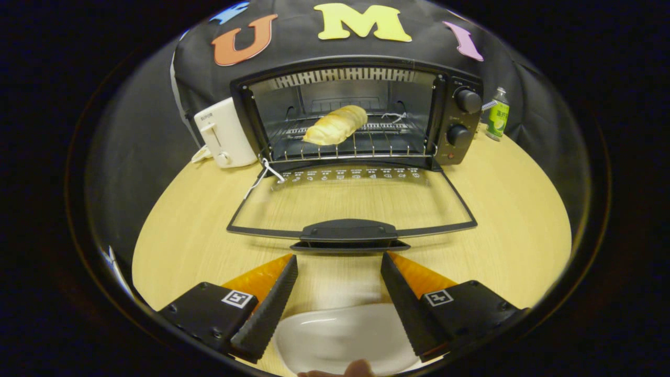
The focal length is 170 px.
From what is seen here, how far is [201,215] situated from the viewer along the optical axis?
0.231m

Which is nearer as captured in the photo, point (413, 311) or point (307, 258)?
point (413, 311)

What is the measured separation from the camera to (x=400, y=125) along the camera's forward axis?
27.5 cm

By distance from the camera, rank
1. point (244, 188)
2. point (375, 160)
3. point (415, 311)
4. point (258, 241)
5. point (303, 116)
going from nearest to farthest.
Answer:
1. point (415, 311)
2. point (258, 241)
3. point (375, 160)
4. point (244, 188)
5. point (303, 116)

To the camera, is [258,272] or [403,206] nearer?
[258,272]

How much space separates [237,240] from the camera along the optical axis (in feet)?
0.628

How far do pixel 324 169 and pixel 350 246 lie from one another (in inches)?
6.57

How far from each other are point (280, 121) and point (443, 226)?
0.992 feet

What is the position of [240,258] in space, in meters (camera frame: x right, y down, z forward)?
(-0.122, 0.089, 0.173)

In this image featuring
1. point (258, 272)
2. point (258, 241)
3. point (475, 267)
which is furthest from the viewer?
point (258, 241)

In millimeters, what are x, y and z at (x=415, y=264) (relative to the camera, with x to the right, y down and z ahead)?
(59, 61, 113)

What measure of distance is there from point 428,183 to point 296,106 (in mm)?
334

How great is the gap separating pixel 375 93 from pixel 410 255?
37.8 centimetres

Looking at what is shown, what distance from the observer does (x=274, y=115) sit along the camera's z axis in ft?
0.786

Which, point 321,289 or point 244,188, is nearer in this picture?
point 321,289

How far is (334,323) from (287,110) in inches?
15.17

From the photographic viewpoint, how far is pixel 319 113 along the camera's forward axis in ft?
1.212

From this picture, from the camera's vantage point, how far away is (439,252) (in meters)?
0.154

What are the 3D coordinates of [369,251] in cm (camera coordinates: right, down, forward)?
(2.7, 5.7, 14.4)

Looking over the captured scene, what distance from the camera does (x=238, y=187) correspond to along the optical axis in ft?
0.887

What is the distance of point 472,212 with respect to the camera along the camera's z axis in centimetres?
18.0

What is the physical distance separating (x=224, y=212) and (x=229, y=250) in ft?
0.267

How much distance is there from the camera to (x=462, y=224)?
0.409 ft
